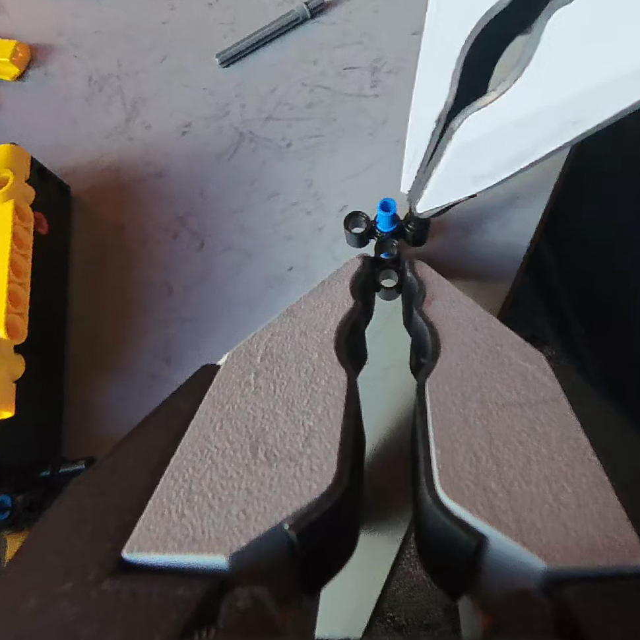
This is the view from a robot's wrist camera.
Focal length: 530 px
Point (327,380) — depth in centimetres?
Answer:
9.2
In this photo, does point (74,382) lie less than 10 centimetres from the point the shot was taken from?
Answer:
nope
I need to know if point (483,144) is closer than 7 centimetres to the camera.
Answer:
nope
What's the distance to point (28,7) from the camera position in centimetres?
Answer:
22.0
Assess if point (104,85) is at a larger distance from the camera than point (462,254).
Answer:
yep
